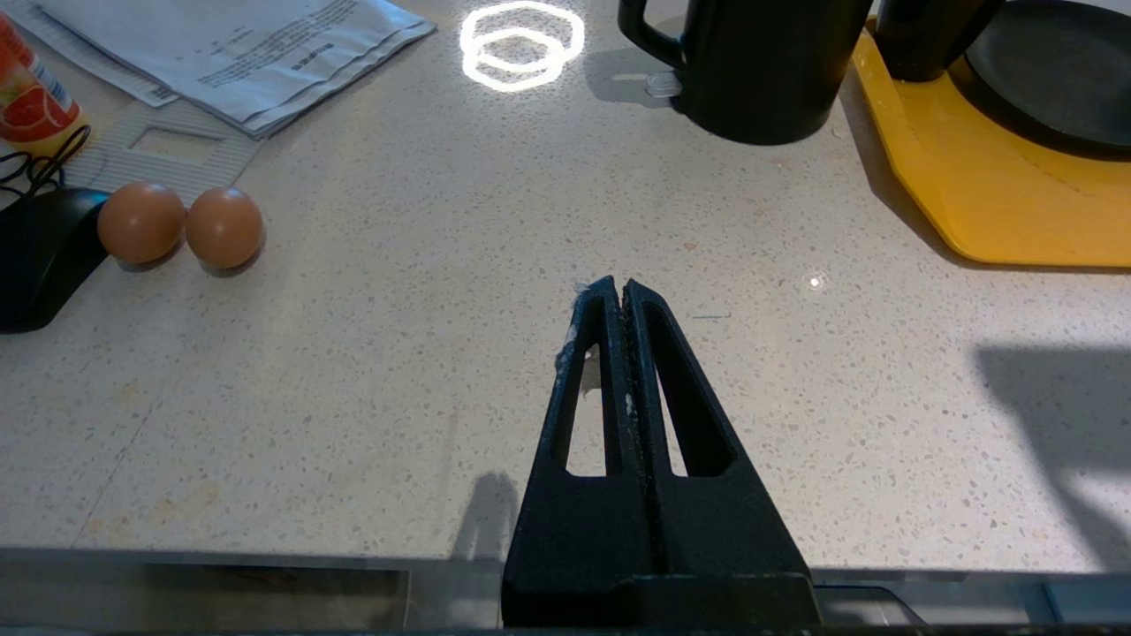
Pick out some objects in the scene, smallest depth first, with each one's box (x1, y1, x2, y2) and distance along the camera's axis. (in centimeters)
1. black computer mouse: [0, 188, 109, 333], 36.6 cm
2. brown egg: [186, 187, 262, 269], 37.0 cm
3. brown egg: [97, 183, 186, 264], 37.1 cm
4. black mug: [619, 0, 871, 145], 42.1 cm
5. yellow tray: [853, 30, 1131, 268], 43.7 cm
6. white paper sheet: [0, 0, 178, 107], 49.8 cm
7. white paper sheet: [38, 0, 435, 136], 50.2 cm
8. black round plate: [966, 0, 1131, 151], 50.9 cm

